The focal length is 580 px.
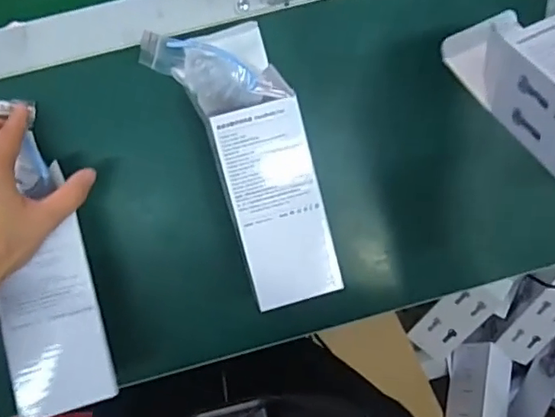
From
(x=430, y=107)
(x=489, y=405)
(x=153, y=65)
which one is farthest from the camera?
(x=489, y=405)

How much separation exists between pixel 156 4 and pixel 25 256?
24.5 centimetres

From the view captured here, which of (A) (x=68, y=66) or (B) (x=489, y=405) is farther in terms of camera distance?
(B) (x=489, y=405)

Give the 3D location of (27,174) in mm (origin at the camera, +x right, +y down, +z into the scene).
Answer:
(-212, -29, 479)

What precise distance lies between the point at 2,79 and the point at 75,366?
10.09 inches

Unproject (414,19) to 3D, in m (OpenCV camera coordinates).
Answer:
(0.123, -0.171, 0.520)

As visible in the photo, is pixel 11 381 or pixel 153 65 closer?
pixel 11 381

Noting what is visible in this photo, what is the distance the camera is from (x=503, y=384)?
39.22 inches

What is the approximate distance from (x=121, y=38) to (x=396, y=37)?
0.806 ft

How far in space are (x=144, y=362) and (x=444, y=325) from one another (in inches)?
22.58

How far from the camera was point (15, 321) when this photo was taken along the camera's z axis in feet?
1.411

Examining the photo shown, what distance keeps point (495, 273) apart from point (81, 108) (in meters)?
0.420

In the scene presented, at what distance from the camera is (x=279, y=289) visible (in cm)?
47.0

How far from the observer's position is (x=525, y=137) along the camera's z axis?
41.3 cm

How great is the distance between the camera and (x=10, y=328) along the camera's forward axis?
429 mm

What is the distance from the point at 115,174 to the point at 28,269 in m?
0.133

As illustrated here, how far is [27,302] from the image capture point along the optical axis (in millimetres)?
433

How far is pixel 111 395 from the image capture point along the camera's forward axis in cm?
45.1

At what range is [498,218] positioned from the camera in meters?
0.557

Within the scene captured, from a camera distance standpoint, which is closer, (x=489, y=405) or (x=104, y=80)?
(x=104, y=80)

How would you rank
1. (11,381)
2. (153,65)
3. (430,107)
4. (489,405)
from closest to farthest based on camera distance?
(11,381)
(153,65)
(430,107)
(489,405)

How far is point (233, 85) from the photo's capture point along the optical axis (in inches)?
17.98

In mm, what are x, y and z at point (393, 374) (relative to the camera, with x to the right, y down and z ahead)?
(159, 229, 810)
